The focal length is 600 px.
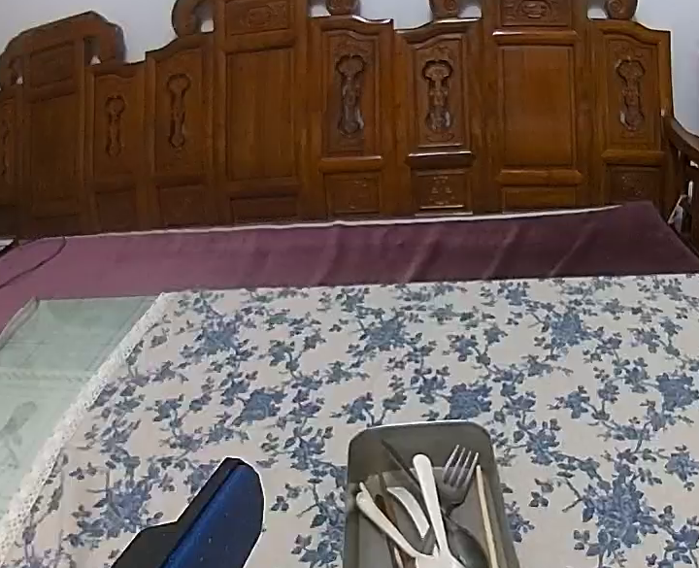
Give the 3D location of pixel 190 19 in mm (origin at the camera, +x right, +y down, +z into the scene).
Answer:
(-471, -709, 1500)

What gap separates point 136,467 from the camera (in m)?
0.58

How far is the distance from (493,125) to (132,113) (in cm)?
100.7

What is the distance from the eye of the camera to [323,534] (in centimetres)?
47.9

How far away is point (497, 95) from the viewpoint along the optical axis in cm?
139.5

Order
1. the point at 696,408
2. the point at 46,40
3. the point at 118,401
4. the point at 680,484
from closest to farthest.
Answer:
1. the point at 680,484
2. the point at 696,408
3. the point at 118,401
4. the point at 46,40

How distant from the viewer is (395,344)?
739mm

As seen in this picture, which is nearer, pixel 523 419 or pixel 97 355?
pixel 523 419

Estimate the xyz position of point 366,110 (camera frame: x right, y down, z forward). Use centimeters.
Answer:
(3.1, -43.5, 146.5)

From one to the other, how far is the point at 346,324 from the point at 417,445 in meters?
0.30

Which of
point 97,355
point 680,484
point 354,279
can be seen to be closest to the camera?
point 680,484

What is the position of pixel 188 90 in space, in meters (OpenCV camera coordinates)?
(-0.461, -0.517, 1.546)

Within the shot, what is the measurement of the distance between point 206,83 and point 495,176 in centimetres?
81.4

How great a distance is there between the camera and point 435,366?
2.242 ft

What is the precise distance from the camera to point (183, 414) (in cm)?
66.2

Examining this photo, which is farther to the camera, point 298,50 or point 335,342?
point 298,50

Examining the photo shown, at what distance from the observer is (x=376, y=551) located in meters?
0.45

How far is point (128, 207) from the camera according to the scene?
5.385 ft

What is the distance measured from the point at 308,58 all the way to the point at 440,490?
1.24 m

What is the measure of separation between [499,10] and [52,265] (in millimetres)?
1326

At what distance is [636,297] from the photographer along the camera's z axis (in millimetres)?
767

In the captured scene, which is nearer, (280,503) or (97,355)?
(280,503)

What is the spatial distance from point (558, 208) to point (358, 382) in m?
0.95
